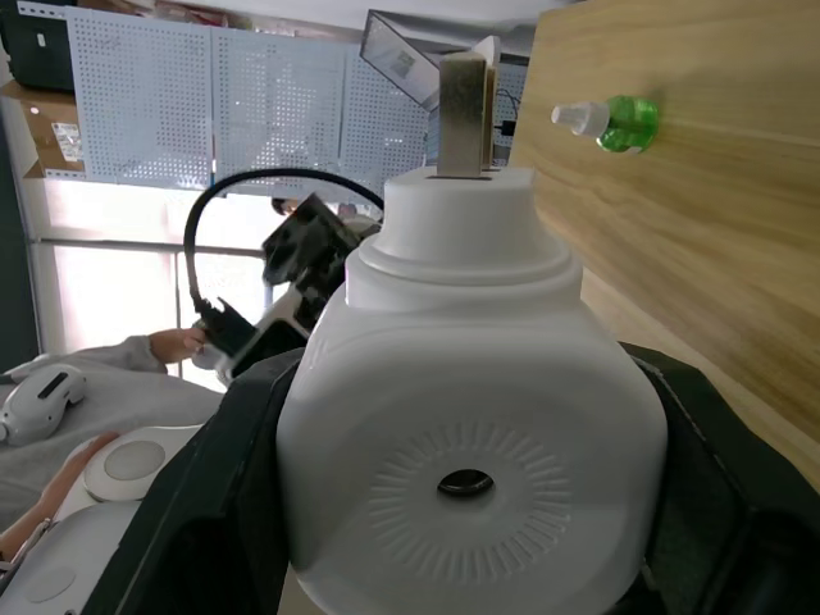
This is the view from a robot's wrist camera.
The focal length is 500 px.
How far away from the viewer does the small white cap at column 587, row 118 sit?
around 0.391 m

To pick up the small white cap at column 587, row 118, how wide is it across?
around 0.024 m

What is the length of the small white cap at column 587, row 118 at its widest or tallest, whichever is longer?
around 0.043 m

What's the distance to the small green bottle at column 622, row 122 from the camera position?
around 0.394 m

